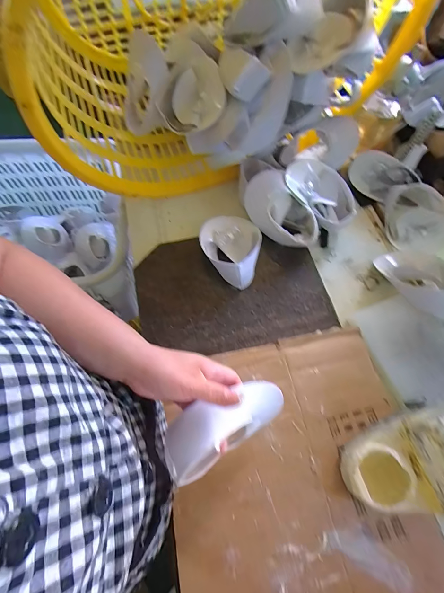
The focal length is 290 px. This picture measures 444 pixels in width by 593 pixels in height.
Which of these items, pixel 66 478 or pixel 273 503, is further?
pixel 273 503

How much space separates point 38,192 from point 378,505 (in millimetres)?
1197

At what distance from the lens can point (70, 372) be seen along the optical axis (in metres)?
0.236

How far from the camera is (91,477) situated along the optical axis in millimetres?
213

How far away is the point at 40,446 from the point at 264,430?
31.2cm

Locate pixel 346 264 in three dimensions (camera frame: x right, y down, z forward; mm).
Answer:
(255, -65, 590)

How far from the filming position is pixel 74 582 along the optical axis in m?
0.177

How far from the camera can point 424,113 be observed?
0.589m

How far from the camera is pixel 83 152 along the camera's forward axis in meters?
0.558

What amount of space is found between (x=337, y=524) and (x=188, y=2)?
101.8 centimetres

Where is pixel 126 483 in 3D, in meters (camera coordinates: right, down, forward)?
(-0.082, 0.162, 0.257)

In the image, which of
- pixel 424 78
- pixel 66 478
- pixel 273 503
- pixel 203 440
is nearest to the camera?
pixel 66 478

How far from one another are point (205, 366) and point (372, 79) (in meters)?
0.668

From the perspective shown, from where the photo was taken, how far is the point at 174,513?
380 mm

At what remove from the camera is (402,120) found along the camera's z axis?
658 millimetres

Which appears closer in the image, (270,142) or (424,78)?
(270,142)

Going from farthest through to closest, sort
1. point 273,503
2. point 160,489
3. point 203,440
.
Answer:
point 273,503
point 160,489
point 203,440

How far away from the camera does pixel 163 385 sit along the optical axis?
0.305m

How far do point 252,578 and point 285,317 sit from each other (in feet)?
1.165

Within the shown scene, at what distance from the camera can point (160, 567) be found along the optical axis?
0.961 meters

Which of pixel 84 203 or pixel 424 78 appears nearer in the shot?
pixel 424 78

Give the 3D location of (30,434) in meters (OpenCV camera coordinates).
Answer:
(-0.122, 0.088, 0.190)

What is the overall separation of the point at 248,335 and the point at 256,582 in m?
0.318
